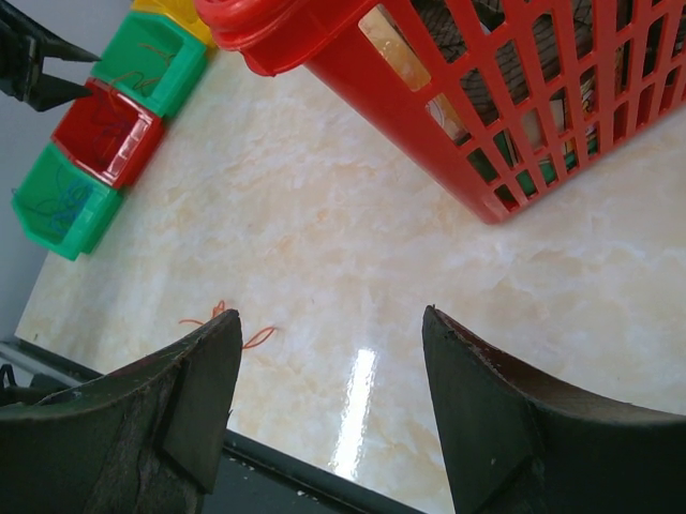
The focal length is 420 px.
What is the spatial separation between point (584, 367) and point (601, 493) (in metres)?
0.220

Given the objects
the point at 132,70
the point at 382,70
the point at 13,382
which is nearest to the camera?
the point at 382,70

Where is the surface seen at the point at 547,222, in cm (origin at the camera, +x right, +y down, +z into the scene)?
(13.8, -2.6, 28.3)

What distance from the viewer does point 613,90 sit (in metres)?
0.209

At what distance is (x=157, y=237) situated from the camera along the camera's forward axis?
0.543 metres

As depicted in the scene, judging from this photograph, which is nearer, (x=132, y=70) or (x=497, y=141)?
(x=497, y=141)

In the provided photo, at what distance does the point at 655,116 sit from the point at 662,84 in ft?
0.097

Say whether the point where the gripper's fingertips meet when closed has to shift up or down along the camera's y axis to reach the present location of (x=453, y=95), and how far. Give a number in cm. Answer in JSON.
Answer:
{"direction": "up", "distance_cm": 8.6}

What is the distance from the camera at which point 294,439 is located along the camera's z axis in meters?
0.334

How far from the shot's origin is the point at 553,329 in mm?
259

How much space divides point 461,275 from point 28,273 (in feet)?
2.567

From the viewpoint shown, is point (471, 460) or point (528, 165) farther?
point (528, 165)

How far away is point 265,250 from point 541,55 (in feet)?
0.984

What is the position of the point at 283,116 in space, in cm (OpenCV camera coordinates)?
(-6.8, -16.6, 48.2)

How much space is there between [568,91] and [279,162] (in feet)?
1.043

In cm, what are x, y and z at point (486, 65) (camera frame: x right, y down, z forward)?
(5.5, -7.5, 16.0)

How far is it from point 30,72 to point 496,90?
0.557 m

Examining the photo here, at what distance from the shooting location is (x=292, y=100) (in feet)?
1.584

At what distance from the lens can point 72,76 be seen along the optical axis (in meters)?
0.775

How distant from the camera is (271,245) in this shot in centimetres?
42.1

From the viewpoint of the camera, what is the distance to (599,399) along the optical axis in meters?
0.075

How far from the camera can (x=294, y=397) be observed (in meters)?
0.347

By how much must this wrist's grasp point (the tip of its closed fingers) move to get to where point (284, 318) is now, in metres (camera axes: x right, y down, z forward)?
(-0.049, 0.032, 0.232)

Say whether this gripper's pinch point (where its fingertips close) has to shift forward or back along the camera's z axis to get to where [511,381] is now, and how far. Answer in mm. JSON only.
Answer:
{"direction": "back", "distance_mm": 65}

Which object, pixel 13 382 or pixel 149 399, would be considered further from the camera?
pixel 13 382

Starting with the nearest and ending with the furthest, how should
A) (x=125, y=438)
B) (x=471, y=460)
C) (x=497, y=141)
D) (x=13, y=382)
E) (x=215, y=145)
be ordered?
1. (x=125, y=438)
2. (x=471, y=460)
3. (x=497, y=141)
4. (x=215, y=145)
5. (x=13, y=382)

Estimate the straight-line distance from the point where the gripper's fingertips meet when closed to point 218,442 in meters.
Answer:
0.054
